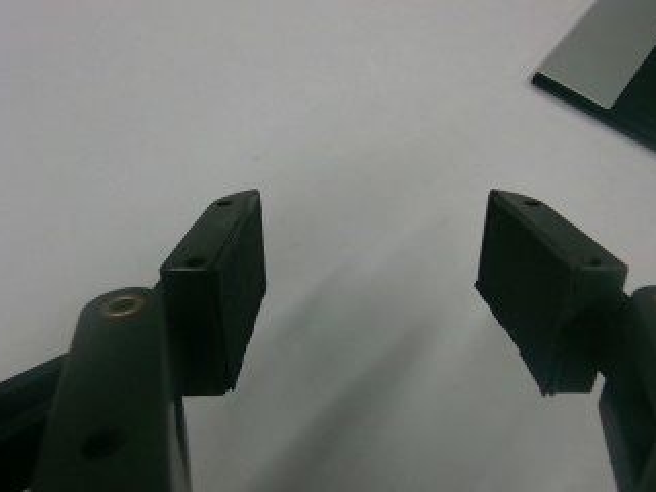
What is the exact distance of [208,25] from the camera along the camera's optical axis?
0.603 feet

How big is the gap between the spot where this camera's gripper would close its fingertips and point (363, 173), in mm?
46

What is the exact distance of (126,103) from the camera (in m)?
0.163

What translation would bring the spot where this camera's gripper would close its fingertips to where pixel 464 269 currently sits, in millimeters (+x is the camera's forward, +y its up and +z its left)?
(25, -12, -32)

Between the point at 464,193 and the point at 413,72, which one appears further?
the point at 413,72

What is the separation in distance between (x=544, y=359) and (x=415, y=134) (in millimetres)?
99

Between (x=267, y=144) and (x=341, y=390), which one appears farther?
(x=267, y=144)

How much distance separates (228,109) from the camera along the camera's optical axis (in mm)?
162

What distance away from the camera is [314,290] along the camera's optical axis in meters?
0.129

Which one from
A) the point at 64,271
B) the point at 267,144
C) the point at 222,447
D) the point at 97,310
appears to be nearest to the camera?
the point at 97,310

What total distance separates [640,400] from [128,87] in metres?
0.178

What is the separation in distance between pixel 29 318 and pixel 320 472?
89 mm

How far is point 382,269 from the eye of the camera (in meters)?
0.132

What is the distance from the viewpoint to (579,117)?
0.162 meters

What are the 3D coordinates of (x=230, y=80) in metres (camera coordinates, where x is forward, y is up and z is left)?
(0.169, 0.062, 0.036)

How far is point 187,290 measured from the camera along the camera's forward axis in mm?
74

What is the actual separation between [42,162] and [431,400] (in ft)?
0.469

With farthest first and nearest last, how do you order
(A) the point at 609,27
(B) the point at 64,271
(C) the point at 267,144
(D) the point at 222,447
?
(A) the point at 609,27 → (C) the point at 267,144 → (B) the point at 64,271 → (D) the point at 222,447

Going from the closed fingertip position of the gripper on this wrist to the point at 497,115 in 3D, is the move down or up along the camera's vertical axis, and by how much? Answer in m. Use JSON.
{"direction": "up", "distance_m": 0.044}

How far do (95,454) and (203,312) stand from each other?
29mm

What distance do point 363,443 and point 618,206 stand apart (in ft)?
0.371

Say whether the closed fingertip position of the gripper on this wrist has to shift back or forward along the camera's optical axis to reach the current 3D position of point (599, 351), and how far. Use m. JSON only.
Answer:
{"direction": "back", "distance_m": 0.032}

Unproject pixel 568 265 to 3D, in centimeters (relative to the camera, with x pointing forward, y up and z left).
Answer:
(7.1, -0.3, -4.0)

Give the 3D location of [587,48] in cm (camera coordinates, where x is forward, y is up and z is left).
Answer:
(17.9, 8.2, -10.8)

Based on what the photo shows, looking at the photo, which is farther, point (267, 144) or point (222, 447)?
point (267, 144)

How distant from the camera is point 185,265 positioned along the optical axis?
0.074 m

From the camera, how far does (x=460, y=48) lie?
17.9 cm
